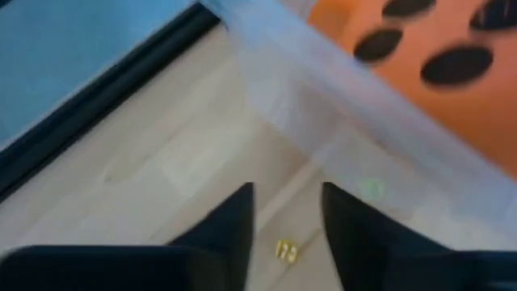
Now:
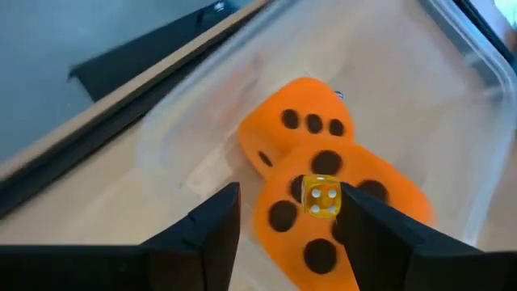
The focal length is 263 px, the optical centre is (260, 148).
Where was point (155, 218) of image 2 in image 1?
[264, 98]
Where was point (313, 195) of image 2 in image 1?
moved
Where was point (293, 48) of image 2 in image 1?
out of view
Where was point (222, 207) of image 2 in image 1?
on the gripper
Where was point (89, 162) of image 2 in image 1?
[200, 45]
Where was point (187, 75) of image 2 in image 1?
out of view
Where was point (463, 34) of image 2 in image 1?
out of view
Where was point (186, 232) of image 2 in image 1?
on the gripper
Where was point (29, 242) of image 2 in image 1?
[156, 112]
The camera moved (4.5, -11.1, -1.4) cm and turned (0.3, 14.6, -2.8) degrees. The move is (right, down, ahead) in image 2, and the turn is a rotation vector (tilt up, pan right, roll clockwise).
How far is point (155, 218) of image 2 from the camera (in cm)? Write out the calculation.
In image 1: (264, 98)
Lens distortion: small
With the camera's turn undone = (264, 98) rotated by (-0.3, -14.6, 2.8) degrees = (198, 97)
Shift in y = 97 - 218 = -121 px
Pixels from centre = 97 - 148 = -51 px
Depth = (focal length · move down - pixels from centre · move ahead) / shift = (263 · (-11.1) - (-51) · (-1.4)) / (-121) = (-2919.3 - 71.4) / (-121) = -2990.7 / (-121) = 24.7 cm
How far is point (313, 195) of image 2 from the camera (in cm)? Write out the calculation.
In image 1: it moved, so can't triangulate
Estimated depth ≈ 10.2 cm
